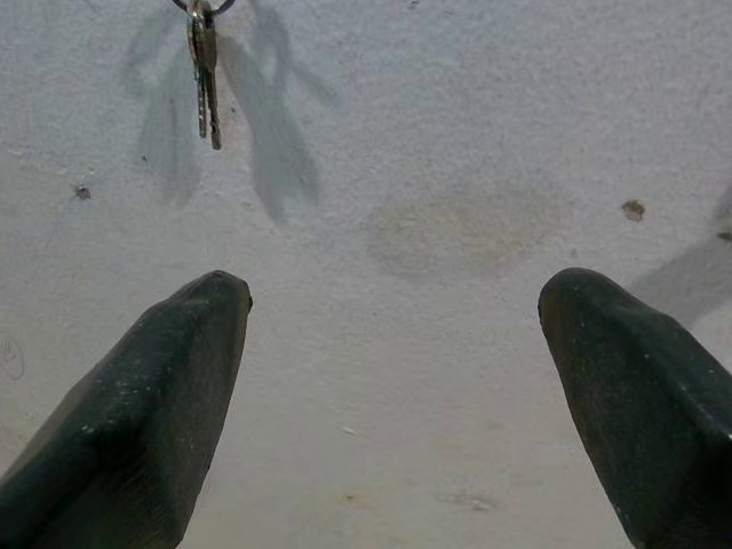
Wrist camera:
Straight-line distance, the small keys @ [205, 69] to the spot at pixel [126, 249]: 4in.
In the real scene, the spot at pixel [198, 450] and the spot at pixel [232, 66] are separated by 6in, point to point.
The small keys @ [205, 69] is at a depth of 7in.
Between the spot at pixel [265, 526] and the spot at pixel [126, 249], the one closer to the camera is the spot at pixel [126, 249].
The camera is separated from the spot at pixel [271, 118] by 7in.
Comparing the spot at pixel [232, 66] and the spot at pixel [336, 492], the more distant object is the spot at pixel [336, 492].
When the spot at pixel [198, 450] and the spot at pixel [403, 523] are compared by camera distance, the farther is the spot at pixel [403, 523].
